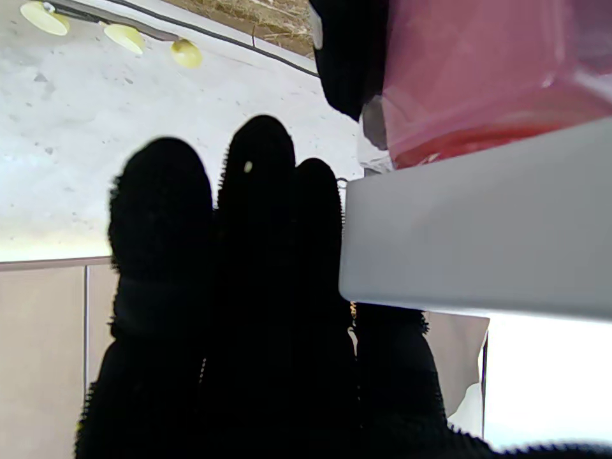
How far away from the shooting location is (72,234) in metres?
0.372

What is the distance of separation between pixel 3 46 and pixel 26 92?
5.6cm

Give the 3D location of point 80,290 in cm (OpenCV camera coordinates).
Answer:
(-23.9, 6.5, 37.7)

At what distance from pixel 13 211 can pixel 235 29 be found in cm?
39.7

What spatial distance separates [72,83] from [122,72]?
2.38 inches

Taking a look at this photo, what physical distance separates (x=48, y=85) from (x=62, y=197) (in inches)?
5.10

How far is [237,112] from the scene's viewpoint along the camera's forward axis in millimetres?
518

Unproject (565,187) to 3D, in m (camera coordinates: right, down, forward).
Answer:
(0.043, -0.007, 0.056)

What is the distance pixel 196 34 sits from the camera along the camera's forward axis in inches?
20.09

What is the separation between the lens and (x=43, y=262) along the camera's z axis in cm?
35.6

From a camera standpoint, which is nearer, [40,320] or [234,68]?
[40,320]

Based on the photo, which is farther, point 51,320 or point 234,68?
point 234,68

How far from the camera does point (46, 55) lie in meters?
0.394

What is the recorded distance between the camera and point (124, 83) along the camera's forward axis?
43.8cm

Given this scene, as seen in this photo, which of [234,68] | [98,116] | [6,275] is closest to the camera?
[6,275]

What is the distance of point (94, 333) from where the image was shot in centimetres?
38.7

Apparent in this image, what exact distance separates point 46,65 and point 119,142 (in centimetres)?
10.9

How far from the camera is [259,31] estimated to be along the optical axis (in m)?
0.549

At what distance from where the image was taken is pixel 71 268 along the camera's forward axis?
1.222 ft

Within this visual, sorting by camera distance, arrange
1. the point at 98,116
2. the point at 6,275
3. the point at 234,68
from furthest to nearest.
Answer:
1. the point at 234,68
2. the point at 98,116
3. the point at 6,275

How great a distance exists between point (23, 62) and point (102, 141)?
0.359 feet

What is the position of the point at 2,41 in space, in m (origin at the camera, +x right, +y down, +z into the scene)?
(-0.322, -0.200, 0.373)

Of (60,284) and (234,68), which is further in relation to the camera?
(234,68)
